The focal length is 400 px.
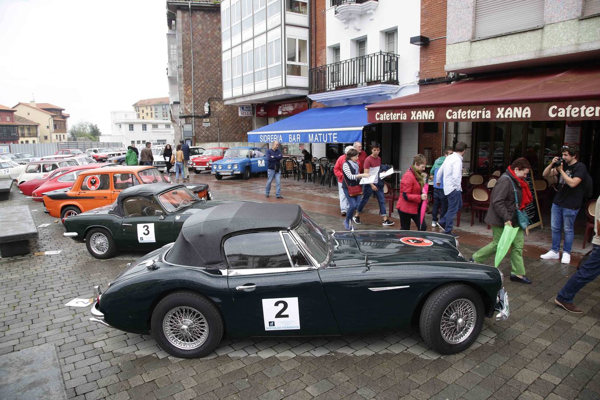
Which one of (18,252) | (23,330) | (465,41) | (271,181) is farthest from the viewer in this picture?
(271,181)

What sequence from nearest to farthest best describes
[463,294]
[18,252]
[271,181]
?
[463,294]
[18,252]
[271,181]

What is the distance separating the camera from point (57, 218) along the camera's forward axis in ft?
38.3

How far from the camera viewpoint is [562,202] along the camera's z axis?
627 cm

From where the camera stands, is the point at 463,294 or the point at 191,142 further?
the point at 191,142

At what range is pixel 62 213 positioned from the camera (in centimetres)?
986

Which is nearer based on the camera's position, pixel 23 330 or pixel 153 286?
pixel 153 286

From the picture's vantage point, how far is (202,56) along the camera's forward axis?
31047 millimetres

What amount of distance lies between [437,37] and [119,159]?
869 inches

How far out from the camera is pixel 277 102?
2375 cm

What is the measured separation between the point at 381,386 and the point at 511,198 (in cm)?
328

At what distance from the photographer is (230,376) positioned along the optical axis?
3.71 m

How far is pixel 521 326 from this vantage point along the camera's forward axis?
4441 millimetres

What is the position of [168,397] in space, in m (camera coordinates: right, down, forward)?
(-1.12, 1.69, 3.43)

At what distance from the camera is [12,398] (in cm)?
338

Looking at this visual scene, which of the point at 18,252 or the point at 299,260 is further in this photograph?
the point at 18,252

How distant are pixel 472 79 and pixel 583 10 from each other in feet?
10.4

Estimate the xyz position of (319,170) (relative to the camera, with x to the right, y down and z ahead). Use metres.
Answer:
(0.86, -1.29, 17.53)

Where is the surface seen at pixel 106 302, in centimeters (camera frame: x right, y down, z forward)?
(-194, 103, 402)

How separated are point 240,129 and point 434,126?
65.0 feet

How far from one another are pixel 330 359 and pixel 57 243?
7.68 meters

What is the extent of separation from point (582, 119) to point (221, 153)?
1870 cm

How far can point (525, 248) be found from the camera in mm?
7309
